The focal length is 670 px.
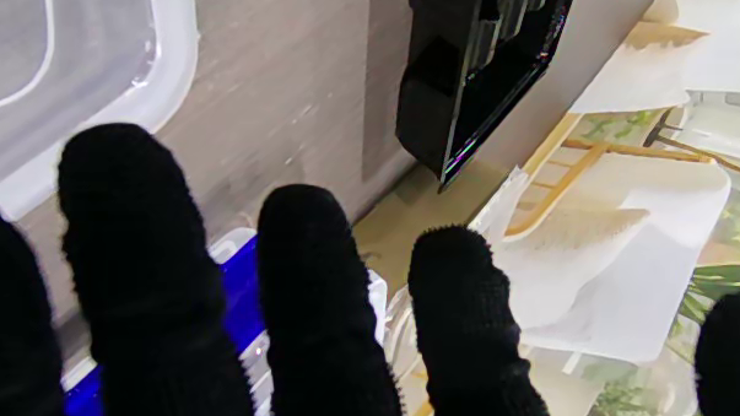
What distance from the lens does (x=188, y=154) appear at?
23.2 centimetres

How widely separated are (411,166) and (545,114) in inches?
13.82

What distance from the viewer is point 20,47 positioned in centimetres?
15.1

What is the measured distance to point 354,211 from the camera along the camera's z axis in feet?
1.267

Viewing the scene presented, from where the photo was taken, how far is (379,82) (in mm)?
338

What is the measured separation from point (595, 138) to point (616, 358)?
30.0 cm

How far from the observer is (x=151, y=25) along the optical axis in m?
0.176

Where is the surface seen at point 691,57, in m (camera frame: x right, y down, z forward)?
(0.420, -0.195, 0.904)

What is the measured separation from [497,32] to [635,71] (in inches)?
23.81

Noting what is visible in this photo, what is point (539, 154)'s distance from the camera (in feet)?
2.455

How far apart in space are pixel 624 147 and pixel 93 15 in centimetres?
69.3

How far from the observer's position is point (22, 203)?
0.163 metres

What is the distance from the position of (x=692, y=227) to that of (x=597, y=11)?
0.246 m

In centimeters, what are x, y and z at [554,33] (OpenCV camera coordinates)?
(11.6, -10.9, 43.7)

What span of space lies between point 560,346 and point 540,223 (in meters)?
0.145

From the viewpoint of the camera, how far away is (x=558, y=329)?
584mm

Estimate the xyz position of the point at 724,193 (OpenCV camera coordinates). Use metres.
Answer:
(0.373, -0.014, 0.715)

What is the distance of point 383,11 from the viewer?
0.306 m
